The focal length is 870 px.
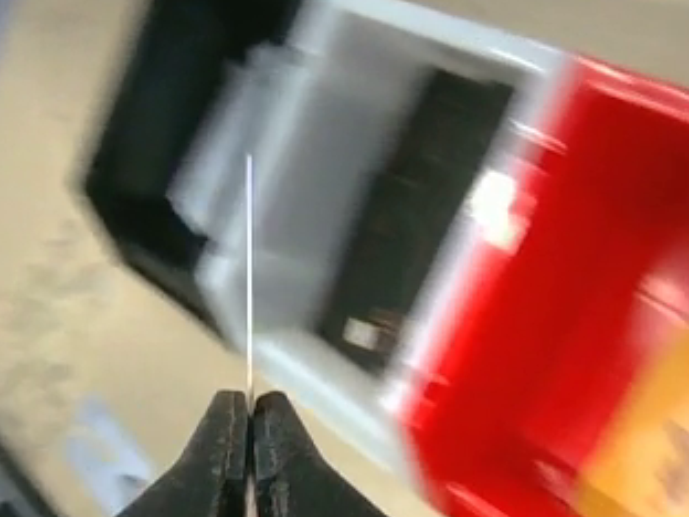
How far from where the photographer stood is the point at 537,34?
397mm

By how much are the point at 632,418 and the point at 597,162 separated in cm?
10.1

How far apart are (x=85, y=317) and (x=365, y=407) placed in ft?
0.88

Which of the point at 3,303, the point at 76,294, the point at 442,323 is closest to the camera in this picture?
the point at 442,323

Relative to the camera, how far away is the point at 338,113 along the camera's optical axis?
15.65 inches

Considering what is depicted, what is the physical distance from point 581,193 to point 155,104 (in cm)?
25.1

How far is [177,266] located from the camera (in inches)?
18.39

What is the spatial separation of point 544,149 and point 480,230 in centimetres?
3.5

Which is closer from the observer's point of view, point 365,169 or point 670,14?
point 670,14

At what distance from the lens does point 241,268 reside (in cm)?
39.2

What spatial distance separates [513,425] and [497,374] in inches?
1.50

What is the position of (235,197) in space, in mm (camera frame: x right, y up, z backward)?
(-60, 33, -473)

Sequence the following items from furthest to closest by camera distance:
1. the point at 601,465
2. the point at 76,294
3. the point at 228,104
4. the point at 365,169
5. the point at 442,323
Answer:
the point at 76,294 → the point at 228,104 → the point at 365,169 → the point at 601,465 → the point at 442,323

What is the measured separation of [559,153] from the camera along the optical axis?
11.79 inches

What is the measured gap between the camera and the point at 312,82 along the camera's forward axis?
378 millimetres

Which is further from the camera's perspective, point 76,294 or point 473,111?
point 76,294

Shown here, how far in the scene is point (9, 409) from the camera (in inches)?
23.99

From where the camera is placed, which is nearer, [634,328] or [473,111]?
[634,328]

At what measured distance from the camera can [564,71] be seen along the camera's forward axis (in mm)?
300

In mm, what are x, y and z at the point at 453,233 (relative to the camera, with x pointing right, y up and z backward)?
(47, 11, -385)

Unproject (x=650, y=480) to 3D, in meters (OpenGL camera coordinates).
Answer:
(0.115, -0.084, -0.335)

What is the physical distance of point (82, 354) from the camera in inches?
22.23

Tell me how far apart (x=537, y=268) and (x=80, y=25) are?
1.402ft
